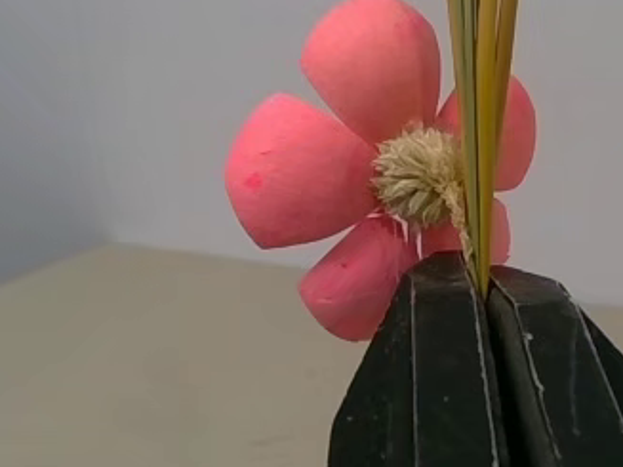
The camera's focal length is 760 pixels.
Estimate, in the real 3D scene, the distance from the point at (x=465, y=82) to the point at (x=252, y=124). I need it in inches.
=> 1.2 inches
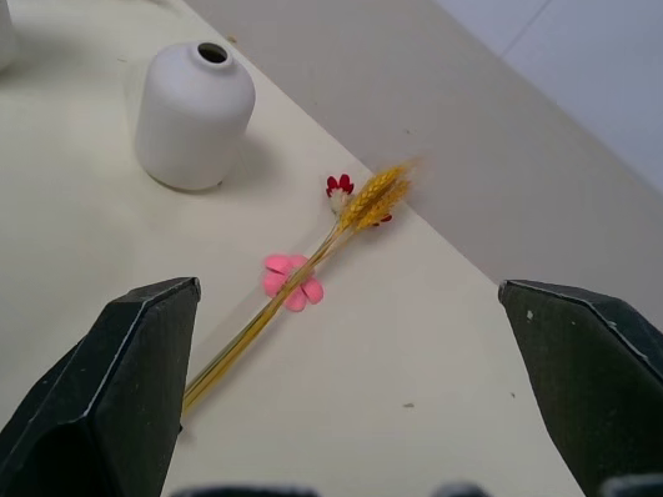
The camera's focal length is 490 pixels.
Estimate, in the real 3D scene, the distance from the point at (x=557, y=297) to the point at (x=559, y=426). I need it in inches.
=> 0.9 inches
